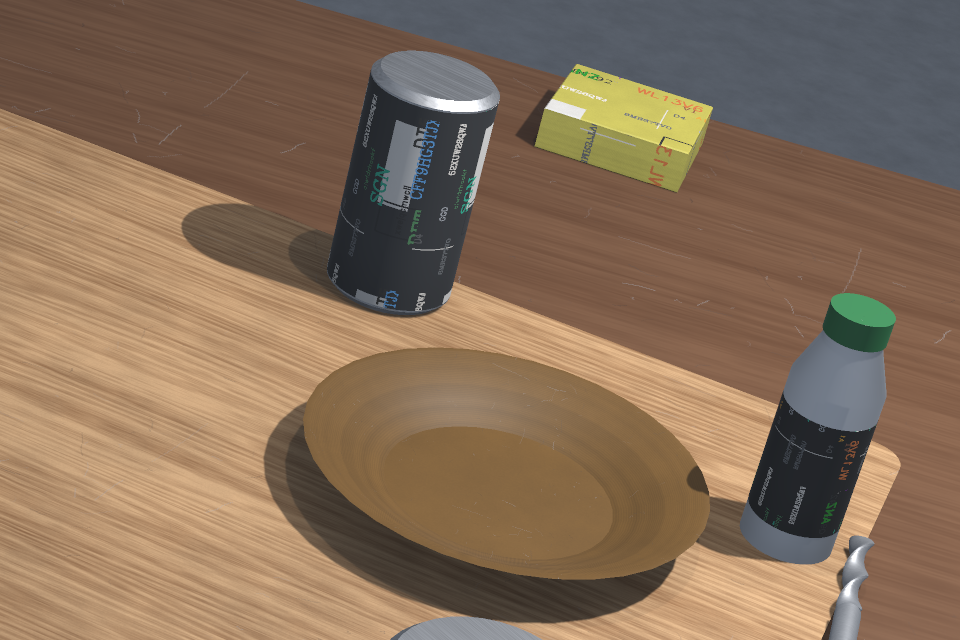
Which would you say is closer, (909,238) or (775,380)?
(775,380)

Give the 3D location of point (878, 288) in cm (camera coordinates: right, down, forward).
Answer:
(23.1, -1.8, 142.0)

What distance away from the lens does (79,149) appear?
133.9 centimetres

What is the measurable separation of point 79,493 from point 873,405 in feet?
1.16

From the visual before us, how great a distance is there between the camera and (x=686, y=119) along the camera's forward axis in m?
1.51

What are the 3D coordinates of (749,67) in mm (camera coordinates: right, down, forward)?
(476, -446, 4330)

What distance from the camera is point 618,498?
1.14 metres

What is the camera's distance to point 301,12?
62.62 inches

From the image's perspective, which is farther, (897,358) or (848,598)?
(897,358)

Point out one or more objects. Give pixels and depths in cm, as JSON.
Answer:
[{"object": "can", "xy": [412, 181], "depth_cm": 121.5}]

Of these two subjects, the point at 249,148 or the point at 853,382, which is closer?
the point at 853,382

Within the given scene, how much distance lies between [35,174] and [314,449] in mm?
306

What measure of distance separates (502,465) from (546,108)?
386 mm

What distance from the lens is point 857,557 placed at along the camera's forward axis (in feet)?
3.71

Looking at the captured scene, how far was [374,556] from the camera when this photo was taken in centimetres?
105.8

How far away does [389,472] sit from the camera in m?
1.11

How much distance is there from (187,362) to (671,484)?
23.7cm

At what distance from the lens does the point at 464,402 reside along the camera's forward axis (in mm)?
1173
